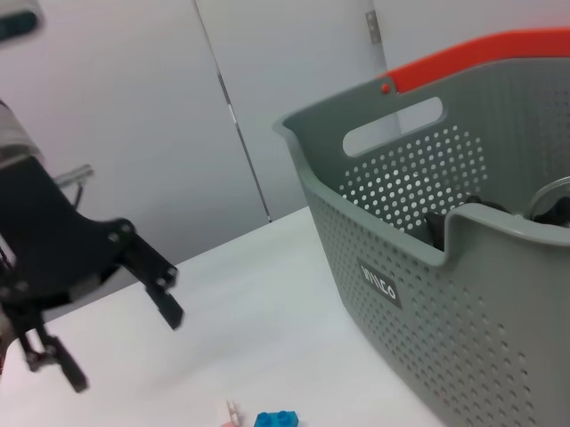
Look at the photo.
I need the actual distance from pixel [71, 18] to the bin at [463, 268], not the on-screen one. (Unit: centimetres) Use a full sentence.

Pixel [71, 18] and the bin at [463, 268] are 64.3 centimetres apart.

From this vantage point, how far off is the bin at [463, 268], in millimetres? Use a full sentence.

The z-distance from the camera to the bin at [463, 268] is 247 millimetres.

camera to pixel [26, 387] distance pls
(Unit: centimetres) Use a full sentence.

The camera sees pixel [26, 387] at a depth of 58.0 centimetres.

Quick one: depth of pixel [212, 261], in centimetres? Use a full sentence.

In camera coordinates, pixel [212, 261] has a depth of 71.8 centimetres.

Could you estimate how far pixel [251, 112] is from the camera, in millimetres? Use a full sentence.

Measured from the camera, pixel [251, 112] is 795 millimetres away.

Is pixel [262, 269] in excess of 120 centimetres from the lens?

No

